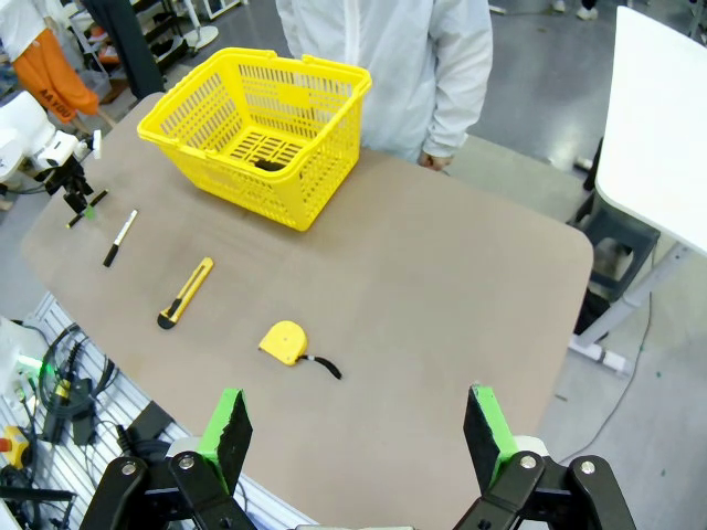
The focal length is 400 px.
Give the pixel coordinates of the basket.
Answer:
[238, 178]

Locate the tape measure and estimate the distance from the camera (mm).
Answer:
[285, 341], 568 mm

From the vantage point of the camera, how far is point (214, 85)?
0.699 m

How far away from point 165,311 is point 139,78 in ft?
7.233

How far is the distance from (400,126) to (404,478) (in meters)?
0.627

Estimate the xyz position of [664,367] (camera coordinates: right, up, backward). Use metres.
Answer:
(1.294, -0.385, -1.293)

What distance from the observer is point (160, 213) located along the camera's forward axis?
748 millimetres

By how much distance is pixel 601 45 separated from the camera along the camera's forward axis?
2.325 m

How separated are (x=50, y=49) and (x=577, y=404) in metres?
3.102

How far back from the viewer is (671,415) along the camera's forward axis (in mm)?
1198

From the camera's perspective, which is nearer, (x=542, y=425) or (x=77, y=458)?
(x=77, y=458)

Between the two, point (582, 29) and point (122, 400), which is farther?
point (582, 29)

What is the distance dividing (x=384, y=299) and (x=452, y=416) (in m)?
0.200

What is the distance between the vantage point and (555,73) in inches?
85.59

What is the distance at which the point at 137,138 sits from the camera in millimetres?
888

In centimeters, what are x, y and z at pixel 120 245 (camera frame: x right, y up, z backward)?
(-47.5, 5.9, -72.5)

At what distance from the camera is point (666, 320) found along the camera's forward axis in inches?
54.17

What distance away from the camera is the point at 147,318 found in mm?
638

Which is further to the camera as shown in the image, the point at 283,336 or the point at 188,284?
the point at 188,284
